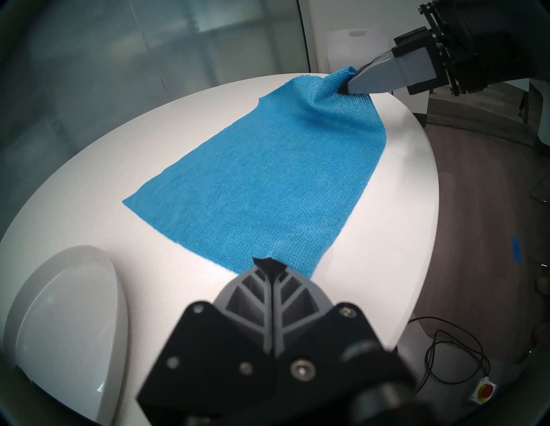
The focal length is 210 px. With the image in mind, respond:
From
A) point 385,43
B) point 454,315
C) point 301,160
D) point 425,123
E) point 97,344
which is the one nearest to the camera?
point 97,344

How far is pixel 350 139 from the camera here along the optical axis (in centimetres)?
20.5

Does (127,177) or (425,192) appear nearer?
(425,192)

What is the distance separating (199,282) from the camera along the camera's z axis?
128mm

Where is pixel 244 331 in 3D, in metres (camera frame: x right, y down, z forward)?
(-0.010, 0.040, 0.066)

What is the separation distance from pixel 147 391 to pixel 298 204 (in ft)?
0.447

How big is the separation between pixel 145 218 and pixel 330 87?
221mm

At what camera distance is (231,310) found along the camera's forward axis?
7.7 cm

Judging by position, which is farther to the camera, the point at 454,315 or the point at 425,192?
the point at 454,315

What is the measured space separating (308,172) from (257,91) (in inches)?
14.88

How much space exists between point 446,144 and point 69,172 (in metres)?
2.040

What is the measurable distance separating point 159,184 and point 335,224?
206 millimetres

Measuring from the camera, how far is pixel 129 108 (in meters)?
0.756

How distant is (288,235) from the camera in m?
0.137

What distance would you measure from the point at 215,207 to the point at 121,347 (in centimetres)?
11.8

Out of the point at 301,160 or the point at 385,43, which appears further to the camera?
the point at 385,43

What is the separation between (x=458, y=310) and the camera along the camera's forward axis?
2.053 ft

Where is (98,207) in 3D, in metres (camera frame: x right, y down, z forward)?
(-0.226, -0.006, 0.241)

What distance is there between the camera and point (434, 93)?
6.604ft

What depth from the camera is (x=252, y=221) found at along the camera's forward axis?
0.154 m

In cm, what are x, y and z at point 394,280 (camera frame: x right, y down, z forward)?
(6.2, 3.6, 10.1)

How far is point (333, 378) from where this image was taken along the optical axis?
0.045 m

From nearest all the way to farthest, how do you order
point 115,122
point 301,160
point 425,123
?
1. point 301,160
2. point 115,122
3. point 425,123
